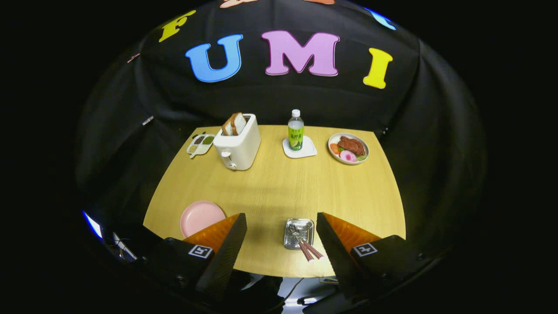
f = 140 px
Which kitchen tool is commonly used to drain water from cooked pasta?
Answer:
A colander
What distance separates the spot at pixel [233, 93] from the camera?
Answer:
70.2 centimeters
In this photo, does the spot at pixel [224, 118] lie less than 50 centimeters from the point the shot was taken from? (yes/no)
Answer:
no
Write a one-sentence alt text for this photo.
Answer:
A fisheye view of a light tabletop with a toaster, a bottle, a pink plate and a dish of food, in front of a black backdrop with colorful letters.
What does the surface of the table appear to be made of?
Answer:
Light-colored wood
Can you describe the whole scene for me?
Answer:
A wide-angle camera looks past two gripper fingers with orange parts at a table set with a white toaster holding bread, a bottle, a pink plate, a dish of food and a small metallic container. Behind the table hangs a dark backdrop decorated with large colorful letters.
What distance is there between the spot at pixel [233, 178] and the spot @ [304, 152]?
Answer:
32.6 centimeters
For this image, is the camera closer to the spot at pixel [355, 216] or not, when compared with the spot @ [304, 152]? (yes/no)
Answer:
yes
